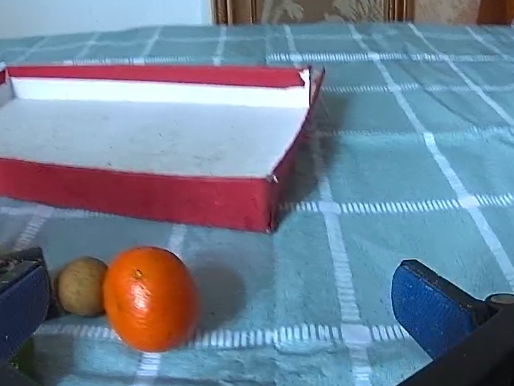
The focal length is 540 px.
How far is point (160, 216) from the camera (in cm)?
31.0
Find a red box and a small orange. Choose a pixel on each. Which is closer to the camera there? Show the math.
Red box: pixel (184, 144), depth ≈ 40.2 cm
Small orange: pixel (148, 286), depth ≈ 20.7 cm
Depths: 20.7 < 40.2
Closer: small orange
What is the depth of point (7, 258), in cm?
23.5
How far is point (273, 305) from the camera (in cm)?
24.4
